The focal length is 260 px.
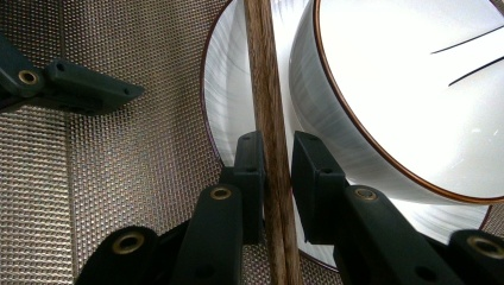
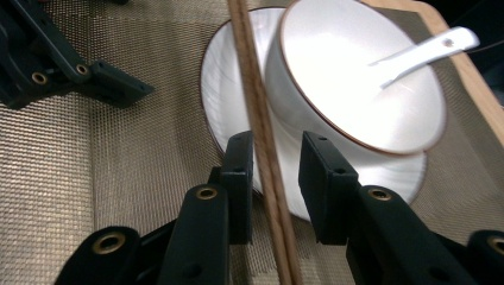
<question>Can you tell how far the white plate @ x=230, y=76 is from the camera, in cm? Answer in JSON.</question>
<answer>{"value_cm": 18.1}</answer>
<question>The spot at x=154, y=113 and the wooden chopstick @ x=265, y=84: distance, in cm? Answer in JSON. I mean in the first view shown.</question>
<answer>{"value_cm": 6.9}</answer>
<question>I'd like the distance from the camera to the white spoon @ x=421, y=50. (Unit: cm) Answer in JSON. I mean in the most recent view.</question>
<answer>{"value_cm": 17.0}</answer>
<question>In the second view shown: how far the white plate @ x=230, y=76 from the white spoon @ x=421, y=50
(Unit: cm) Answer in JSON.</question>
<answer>{"value_cm": 12.9}</answer>
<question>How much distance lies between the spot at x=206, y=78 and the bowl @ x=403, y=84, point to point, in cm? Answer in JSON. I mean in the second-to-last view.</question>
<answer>{"value_cm": 9.8}</answer>
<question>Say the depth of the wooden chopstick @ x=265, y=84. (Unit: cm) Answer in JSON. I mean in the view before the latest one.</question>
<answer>{"value_cm": 10.6}</answer>
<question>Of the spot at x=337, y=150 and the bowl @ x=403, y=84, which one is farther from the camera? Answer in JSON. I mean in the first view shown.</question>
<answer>{"value": "bowl @ x=403, y=84"}</answer>
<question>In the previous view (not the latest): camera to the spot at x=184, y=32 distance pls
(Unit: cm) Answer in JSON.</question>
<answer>{"value_cm": 16.1}</answer>
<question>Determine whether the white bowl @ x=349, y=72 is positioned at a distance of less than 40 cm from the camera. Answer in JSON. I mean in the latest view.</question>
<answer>{"value": true}</answer>
